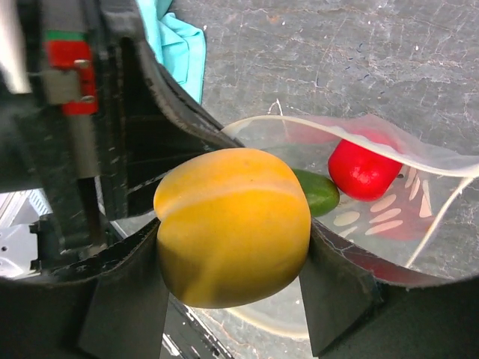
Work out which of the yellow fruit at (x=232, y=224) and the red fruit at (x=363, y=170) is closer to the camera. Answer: the yellow fruit
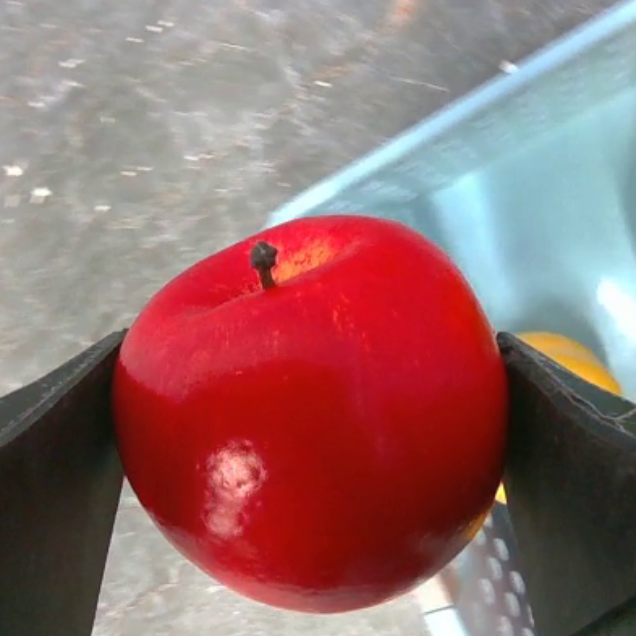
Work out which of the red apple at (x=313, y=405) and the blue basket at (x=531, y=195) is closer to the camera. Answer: the red apple
